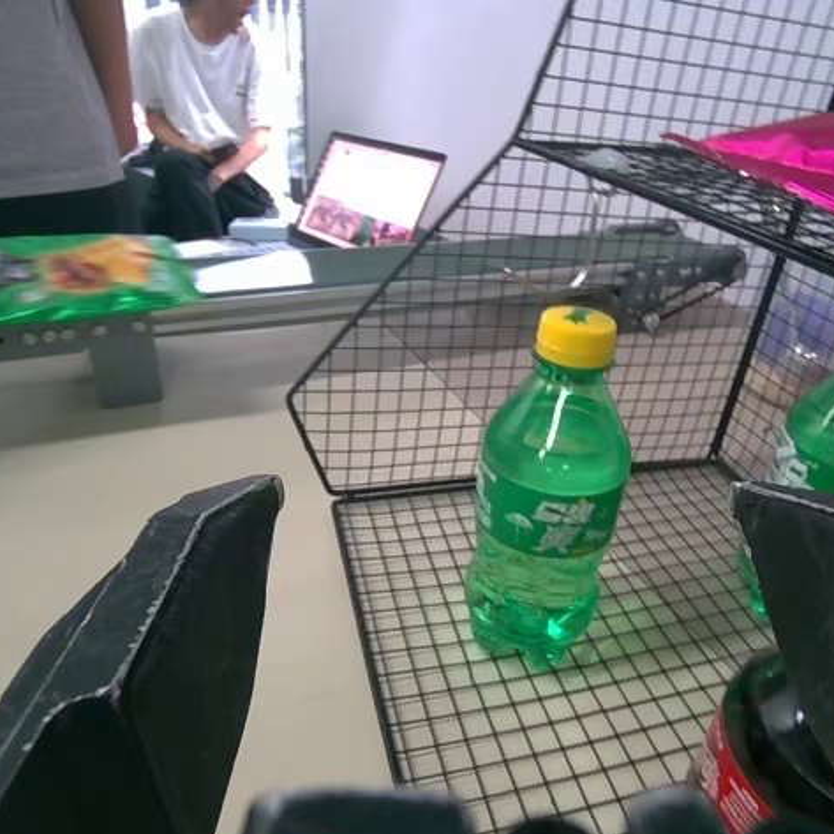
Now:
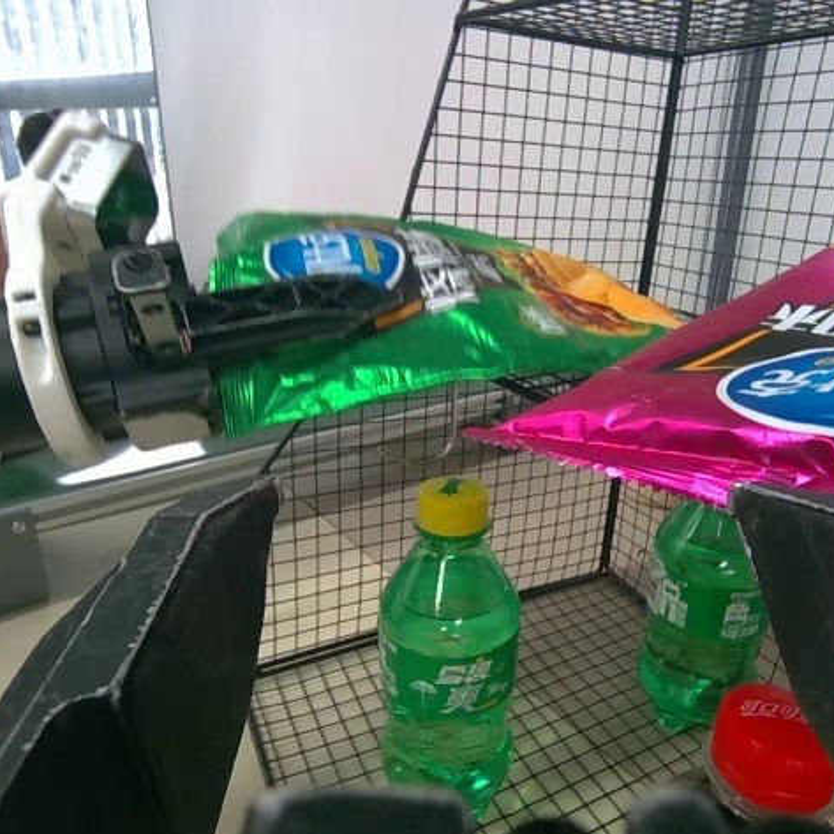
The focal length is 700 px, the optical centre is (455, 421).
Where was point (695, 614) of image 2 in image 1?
hidden
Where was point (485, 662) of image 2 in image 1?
[587, 505]
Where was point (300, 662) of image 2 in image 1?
[393, 494]
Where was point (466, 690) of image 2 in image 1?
[562, 530]
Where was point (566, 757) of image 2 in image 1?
[650, 624]
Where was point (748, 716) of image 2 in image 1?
out of view
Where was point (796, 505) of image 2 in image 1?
on the gripper
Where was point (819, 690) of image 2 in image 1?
on the gripper
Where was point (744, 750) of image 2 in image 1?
out of view
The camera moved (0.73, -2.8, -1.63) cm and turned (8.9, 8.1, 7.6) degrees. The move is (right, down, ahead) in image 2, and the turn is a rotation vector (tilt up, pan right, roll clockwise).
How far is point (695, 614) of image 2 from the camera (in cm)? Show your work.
Match in image 1: hidden, so can't triangulate
Depth ≈ 32.6 cm
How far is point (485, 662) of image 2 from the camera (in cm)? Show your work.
Match in image 1: (587, 505)
Lens distortion: small
With the camera's turn undone = (587, 505) rotated by (-8.9, -8.1, -7.6) degrees = (506, 604)
Shift in y = 604 - 662 = -58 px
Pixels from centre = 604 - 421 = 183 px
Depth = (focal length · move down - pixels from centre · move ahead) / shift = (700 · (-2.8) - 183 · (-1.63)) / (-58) = (-1960 - (-298.29)) / (-58) = -1661.71 / (-58) = 28.7 cm
